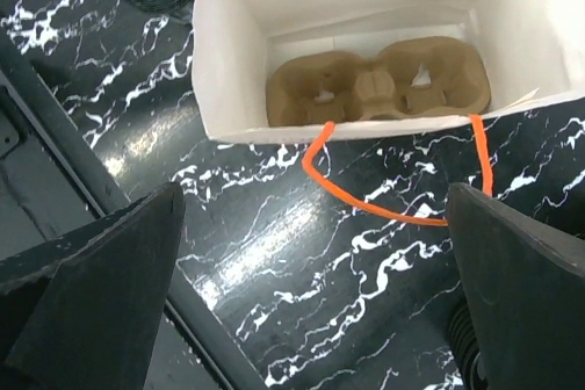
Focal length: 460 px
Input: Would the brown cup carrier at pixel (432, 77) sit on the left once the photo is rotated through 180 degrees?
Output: yes
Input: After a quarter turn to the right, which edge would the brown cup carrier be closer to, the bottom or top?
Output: bottom
